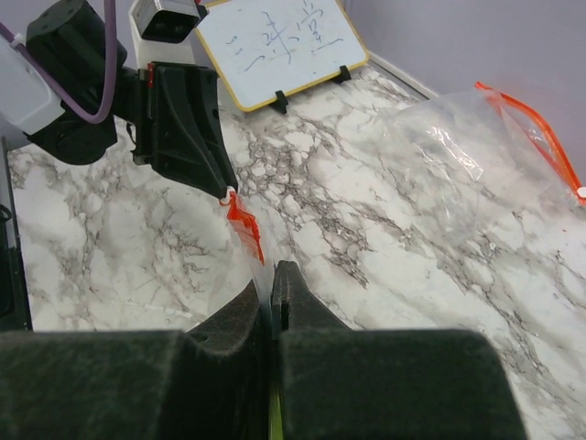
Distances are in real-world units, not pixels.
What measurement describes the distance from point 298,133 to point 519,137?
1.117 feet

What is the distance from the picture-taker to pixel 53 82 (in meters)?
0.337

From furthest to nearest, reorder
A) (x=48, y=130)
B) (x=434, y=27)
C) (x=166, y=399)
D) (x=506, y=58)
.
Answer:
(x=434, y=27)
(x=506, y=58)
(x=48, y=130)
(x=166, y=399)

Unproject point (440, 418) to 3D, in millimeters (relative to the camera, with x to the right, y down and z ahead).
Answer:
(12, 16, 29)

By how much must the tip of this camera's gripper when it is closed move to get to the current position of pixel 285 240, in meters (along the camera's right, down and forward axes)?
(-0.006, 0.008, 0.349)

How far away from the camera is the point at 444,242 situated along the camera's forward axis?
1.595ft

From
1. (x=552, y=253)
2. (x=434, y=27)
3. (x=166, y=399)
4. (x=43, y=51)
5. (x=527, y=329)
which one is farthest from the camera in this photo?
(x=434, y=27)

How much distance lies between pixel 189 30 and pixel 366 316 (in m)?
0.352

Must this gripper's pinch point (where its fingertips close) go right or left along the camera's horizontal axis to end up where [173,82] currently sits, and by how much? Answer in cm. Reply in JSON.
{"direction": "left", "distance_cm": 9.9}

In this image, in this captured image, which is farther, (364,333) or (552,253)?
(552,253)

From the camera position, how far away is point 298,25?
2.263 feet

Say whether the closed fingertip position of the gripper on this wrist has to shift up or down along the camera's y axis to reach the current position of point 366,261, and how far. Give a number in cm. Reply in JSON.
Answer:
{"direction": "down", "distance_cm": 3.4}

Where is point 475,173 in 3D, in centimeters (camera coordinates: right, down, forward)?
(28.3, -7.5, 56.0)

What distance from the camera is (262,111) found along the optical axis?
2.219 ft

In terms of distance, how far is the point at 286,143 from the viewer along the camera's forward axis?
2.033ft

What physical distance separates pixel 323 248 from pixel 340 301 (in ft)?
0.256

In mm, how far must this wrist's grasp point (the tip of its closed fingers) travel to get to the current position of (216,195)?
195

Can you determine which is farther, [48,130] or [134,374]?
[48,130]

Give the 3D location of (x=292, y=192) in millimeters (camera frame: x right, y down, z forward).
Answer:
(-3, -45, 551)

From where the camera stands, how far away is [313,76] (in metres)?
0.680

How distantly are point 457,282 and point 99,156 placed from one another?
45.1 centimetres

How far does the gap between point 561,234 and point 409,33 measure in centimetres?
44.8

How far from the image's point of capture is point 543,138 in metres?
0.495

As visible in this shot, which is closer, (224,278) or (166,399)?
(166,399)

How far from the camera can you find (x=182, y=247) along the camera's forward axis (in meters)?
0.499

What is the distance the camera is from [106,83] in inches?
13.32

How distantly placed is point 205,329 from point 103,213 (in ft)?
1.762
